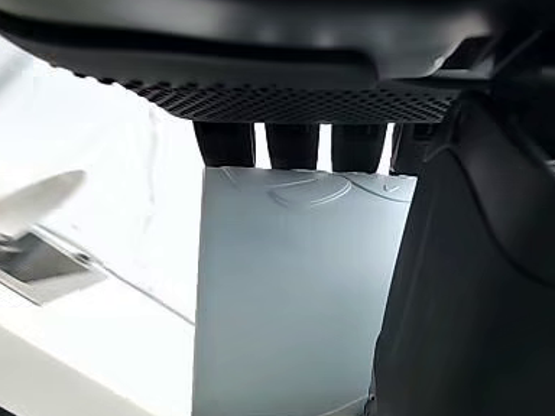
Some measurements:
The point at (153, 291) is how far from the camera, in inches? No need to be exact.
~32 inches.

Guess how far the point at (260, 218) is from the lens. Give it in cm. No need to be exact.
~12 centimeters.

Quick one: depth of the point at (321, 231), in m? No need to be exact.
~0.12 meters.

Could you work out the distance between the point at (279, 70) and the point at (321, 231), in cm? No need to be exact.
~6 centimeters.

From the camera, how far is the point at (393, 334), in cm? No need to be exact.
~8 centimeters.

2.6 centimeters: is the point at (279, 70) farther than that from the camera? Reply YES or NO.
YES.

